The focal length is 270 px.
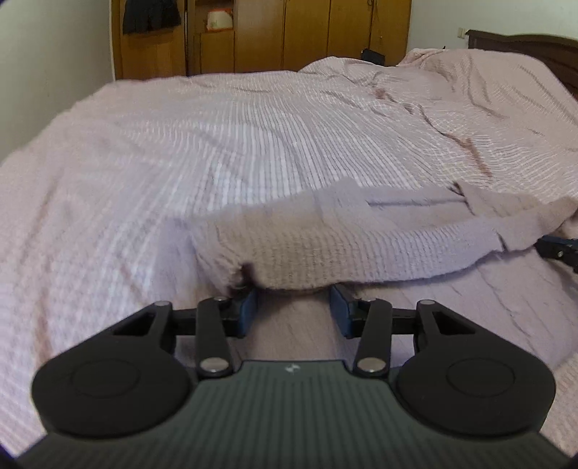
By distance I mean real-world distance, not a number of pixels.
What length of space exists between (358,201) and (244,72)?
2.394 metres

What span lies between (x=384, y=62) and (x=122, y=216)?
2707mm

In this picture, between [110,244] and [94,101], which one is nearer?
[110,244]

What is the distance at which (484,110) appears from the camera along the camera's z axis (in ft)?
2.418

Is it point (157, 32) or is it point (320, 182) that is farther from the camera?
point (157, 32)

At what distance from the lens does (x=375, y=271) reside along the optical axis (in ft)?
0.528

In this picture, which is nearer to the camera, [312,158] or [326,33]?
[312,158]

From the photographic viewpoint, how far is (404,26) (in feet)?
6.672

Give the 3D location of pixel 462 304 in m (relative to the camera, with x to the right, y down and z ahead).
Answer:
(0.117, 0.056, 0.157)

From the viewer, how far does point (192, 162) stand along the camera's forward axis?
1.054ft

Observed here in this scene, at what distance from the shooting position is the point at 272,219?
0.227m

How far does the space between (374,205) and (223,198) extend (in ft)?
0.507

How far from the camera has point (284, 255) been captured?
0.524 ft

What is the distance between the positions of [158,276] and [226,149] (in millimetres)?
227

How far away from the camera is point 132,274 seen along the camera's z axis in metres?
0.175

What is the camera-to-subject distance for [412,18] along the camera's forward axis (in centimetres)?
194.8

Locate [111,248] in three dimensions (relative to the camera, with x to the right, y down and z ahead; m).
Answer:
(-0.156, 0.021, 0.191)

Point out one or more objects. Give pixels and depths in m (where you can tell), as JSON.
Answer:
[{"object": "dark headboard", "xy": [535, 46]}, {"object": "small mauve knitted sweater", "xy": [361, 248], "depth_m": 0.166}, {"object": "pink checked bedspread", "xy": [252, 137], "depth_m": 0.396}]
